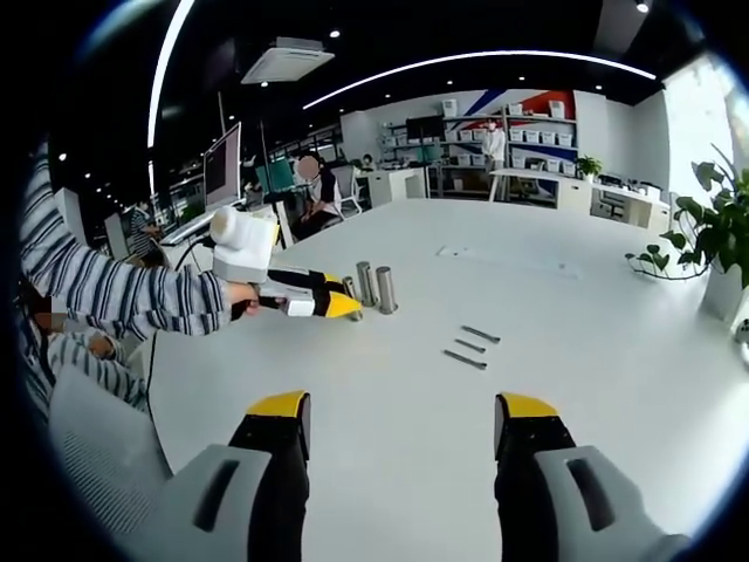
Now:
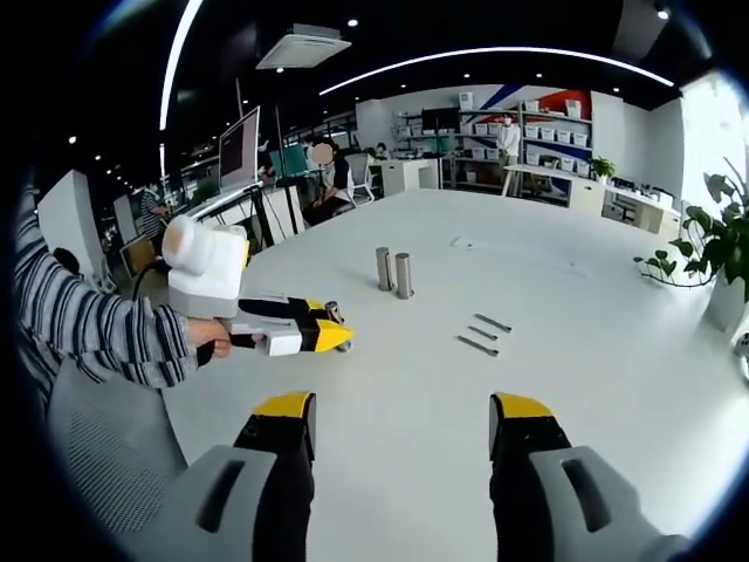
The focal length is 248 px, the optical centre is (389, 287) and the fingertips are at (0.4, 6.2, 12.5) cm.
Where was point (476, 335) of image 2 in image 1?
[463, 348]
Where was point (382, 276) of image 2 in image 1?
[364, 291]
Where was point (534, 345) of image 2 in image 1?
[524, 354]
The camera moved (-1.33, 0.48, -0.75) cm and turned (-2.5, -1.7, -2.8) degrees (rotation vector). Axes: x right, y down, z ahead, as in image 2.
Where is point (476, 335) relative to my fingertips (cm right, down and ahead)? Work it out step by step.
Same point in image 1: (463, 348)
Lens distortion: small
Corrected for the turn = (463, 348) rotated by (2.5, 1.7, 2.8) degrees = (467, 341)
Shift in x = 467 − 476 = -9 px, too small to triangulate
Depth by eye ≈ 27.8 cm
Right of the camera ≈ 10.3 cm
Down from the camera ≈ 5.7 cm
Offset = (right, down, depth) − fingertips = (10.3, 5.7, 27.8) − (0.4, 6.2, 12.5) = (9.9, -0.5, 15.3) cm
Would the fingertips close on that exact spot? no
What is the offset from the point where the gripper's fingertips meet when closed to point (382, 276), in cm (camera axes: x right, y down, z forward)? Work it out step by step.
Same point in image 1: (364, 291)
Lens distortion: too large to triangulate
Depth by eye ≈ 37.3 cm
Right of the camera ≈ -1.1 cm
Down from the camera ≈ -1.5 cm
Offset = (right, down, depth) − fingertips = (-1.1, -1.5, 37.3) − (0.4, 6.2, 12.5) = (-1.5, -7.7, 24.8) cm
Would the fingertips close on that exact spot? no
